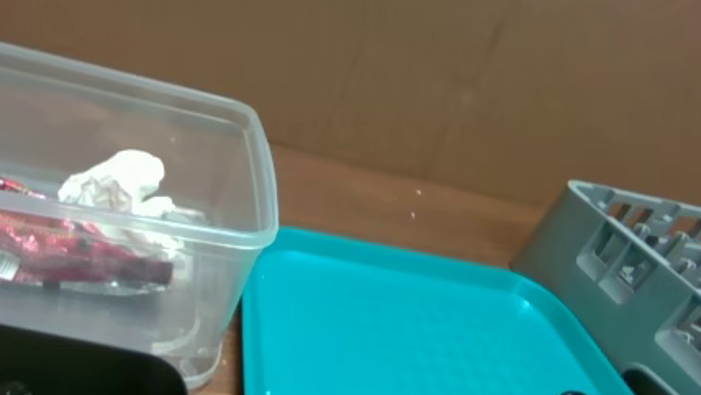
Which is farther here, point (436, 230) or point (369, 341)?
point (436, 230)

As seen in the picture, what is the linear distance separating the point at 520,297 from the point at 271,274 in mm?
241

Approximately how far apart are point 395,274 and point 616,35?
0.406m

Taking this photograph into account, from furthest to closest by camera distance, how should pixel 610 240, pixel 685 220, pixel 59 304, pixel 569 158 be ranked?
pixel 569 158
pixel 685 220
pixel 610 240
pixel 59 304

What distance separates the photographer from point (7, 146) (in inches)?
14.59

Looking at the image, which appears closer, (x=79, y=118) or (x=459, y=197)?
(x=79, y=118)

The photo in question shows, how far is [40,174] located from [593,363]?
0.461m

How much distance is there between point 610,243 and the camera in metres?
0.483

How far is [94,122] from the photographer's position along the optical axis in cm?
37.4

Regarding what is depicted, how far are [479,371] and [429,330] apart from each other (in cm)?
4.6

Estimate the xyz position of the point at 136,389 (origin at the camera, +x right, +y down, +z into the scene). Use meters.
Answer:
(-0.104, 0.093, 0.244)

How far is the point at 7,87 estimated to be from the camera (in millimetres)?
350

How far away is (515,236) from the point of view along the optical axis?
641mm

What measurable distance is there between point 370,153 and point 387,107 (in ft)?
0.196

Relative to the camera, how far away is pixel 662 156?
749 millimetres

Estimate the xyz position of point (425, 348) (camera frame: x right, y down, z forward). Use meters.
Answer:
(0.054, 0.111, 0.394)

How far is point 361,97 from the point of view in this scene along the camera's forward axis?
24.43 inches

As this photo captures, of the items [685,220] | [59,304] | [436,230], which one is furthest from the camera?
[685,220]

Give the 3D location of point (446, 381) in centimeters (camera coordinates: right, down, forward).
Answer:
(6.6, 12.8, 37.2)

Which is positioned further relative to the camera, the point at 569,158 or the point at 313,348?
the point at 569,158

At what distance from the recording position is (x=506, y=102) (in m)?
0.662

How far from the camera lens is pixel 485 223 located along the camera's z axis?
2.116 feet

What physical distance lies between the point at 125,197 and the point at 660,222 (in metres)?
0.553
